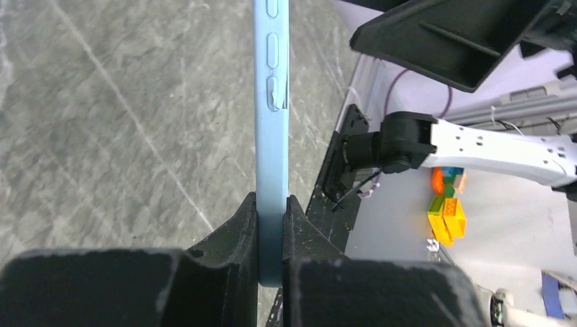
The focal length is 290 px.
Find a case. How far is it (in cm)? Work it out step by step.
Location: (272, 122)
Edges: (255, 143), (288, 143)
Apparent size = 288 - 255 = 33 px
True size ~ 1.2 cm
Distance = focal length * true size / apparent size = 290 * 1.2 / 33 = 10.5 cm
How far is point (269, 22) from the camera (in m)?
0.094
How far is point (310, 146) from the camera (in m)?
0.474
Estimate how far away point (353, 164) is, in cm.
51.1
